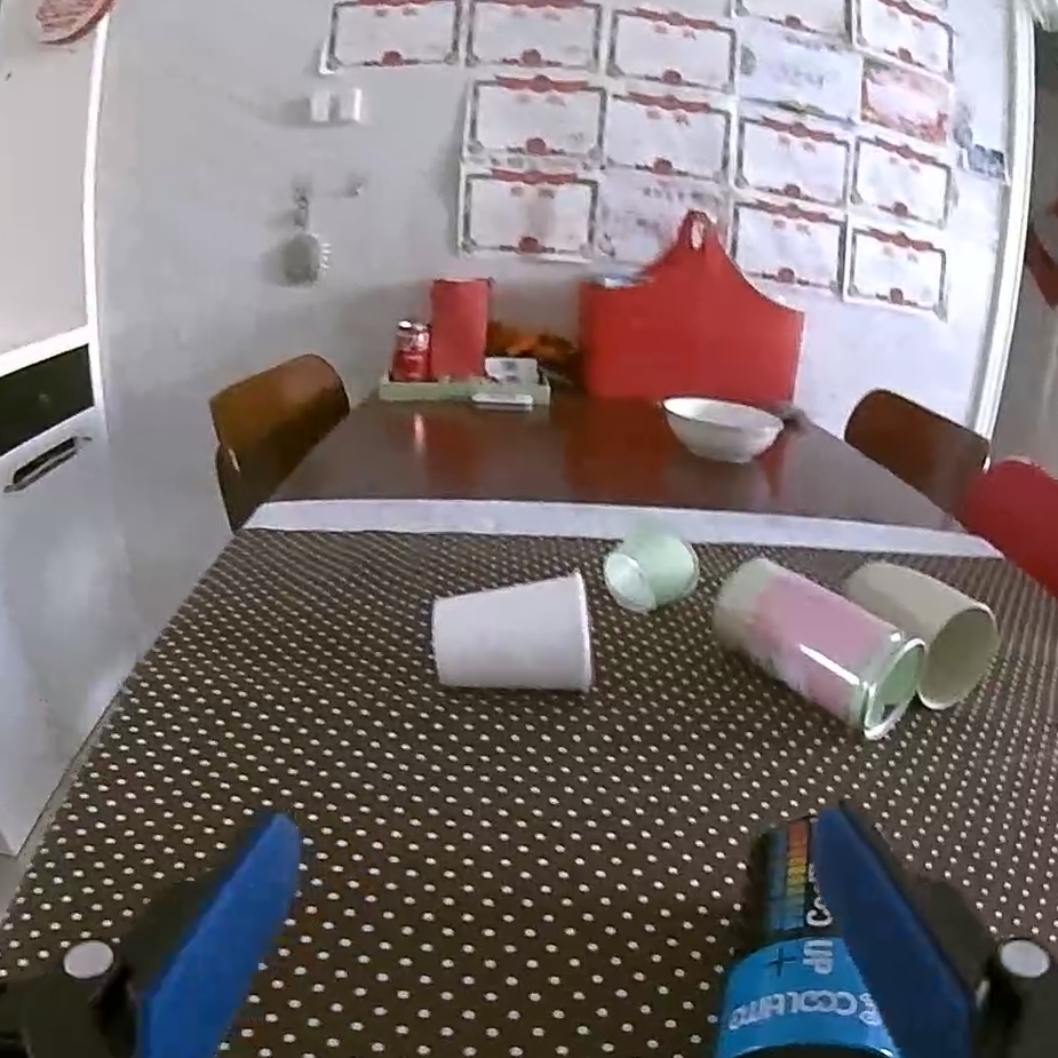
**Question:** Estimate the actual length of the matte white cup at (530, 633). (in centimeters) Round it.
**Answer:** 9

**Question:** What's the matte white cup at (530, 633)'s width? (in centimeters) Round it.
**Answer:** 6

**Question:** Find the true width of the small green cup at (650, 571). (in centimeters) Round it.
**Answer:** 7

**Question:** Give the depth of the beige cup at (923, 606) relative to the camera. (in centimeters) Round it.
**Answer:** 42

